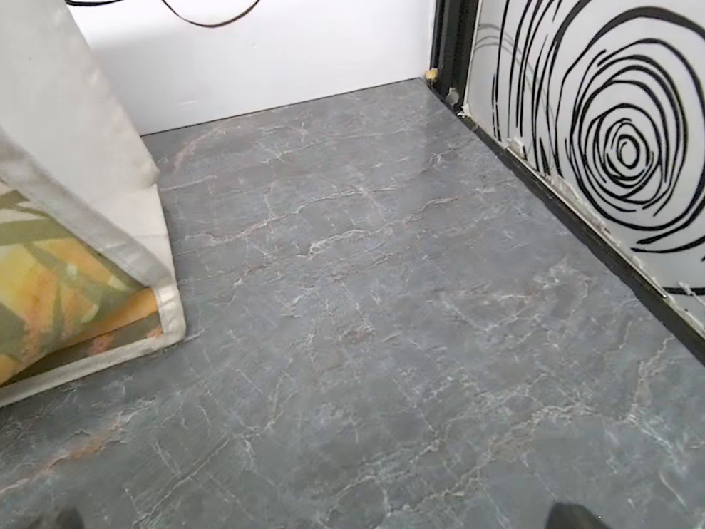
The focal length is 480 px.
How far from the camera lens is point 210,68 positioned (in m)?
0.429

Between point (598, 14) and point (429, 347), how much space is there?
0.245 meters

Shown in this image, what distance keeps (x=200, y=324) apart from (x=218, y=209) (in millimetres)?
99

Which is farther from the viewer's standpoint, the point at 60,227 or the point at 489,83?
the point at 489,83

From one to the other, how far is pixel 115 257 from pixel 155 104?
0.265 meters

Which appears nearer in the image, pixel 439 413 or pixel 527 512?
pixel 527 512

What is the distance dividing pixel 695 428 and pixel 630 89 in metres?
0.201

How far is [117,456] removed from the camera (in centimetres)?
20.8

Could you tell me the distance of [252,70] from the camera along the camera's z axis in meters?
0.442

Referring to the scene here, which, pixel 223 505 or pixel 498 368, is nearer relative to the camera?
pixel 223 505

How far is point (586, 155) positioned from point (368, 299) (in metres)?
0.214

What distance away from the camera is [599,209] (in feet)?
1.220

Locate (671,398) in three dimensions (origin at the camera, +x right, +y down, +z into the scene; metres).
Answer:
(0.143, 0.057, 0.229)

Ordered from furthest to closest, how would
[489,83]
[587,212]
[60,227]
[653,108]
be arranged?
[489,83] > [587,212] > [653,108] > [60,227]

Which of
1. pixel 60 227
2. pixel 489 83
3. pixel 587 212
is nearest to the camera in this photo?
pixel 60 227

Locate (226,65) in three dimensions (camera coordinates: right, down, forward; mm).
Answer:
(-119, -171, 432)

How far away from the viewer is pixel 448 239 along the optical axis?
1.000 ft

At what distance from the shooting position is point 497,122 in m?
0.470

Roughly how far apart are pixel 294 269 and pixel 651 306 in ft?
0.646

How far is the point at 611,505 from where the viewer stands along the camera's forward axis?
0.648ft

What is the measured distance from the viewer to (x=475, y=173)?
13.84 inches

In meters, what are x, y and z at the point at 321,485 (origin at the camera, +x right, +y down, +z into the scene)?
(-0.014, 0.086, 0.201)

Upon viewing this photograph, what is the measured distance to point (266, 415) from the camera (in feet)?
0.731
